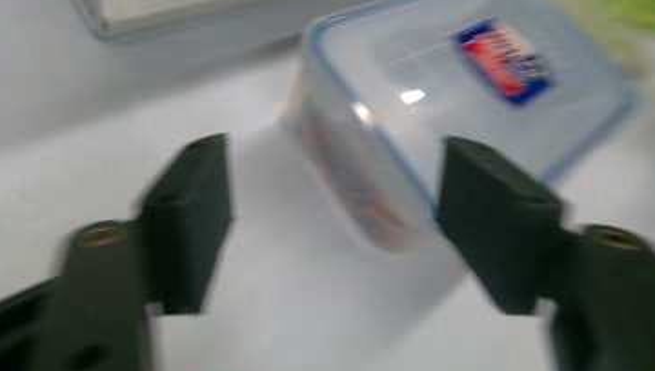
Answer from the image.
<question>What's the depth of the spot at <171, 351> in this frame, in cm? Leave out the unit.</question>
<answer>16.3</answer>
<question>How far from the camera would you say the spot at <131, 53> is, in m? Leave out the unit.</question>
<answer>0.216</answer>
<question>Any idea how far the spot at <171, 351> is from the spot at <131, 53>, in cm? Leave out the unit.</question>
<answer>16.0</answer>
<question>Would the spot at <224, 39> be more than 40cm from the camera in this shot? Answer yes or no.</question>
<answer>No</answer>
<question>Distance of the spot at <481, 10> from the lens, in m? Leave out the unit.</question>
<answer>0.225</answer>
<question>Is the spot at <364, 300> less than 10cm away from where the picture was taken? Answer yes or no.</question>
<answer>No</answer>
